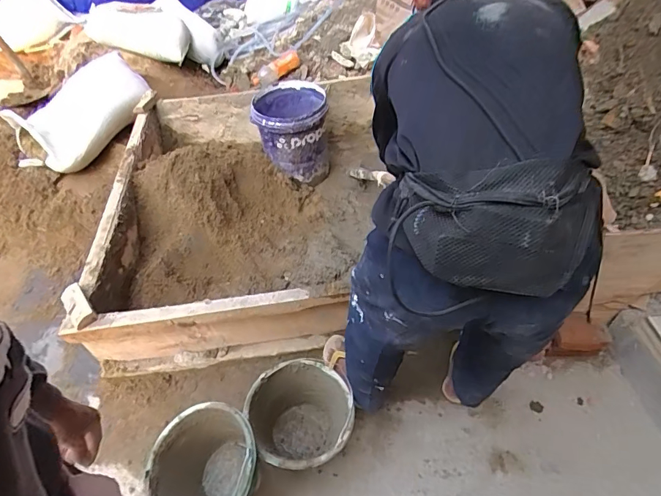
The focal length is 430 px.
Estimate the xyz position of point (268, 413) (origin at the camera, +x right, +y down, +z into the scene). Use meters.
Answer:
(-0.173, 0.466, 1.210)

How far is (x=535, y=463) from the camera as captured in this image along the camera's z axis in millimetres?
1100

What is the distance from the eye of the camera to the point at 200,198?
61.20 inches

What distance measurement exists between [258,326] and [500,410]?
741mm

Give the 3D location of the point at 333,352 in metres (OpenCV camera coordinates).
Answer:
(0.008, 0.319, 1.315)

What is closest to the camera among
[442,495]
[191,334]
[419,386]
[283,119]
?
[442,495]

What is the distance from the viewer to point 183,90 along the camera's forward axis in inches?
89.57

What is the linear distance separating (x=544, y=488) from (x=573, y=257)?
2.876ft

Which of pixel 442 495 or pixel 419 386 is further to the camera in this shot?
pixel 419 386

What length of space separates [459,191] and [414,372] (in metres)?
1.005

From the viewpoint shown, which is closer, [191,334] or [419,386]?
[191,334]

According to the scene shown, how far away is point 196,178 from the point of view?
1.564 metres

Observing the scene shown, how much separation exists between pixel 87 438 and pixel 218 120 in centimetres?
161.8

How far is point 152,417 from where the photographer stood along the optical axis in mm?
1274

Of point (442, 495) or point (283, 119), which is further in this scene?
point (283, 119)

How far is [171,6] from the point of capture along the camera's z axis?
7.877 feet

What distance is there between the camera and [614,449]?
3.563 ft

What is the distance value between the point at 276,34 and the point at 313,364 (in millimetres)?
2029

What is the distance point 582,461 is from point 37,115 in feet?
7.708

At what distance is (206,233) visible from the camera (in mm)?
1550

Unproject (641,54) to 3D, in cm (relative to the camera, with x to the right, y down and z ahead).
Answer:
(96.4, -59.8, 133.1)

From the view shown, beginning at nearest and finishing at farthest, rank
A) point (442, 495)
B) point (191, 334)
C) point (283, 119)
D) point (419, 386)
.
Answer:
point (442, 495) < point (191, 334) < point (419, 386) < point (283, 119)

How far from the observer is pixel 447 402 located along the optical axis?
122.3cm
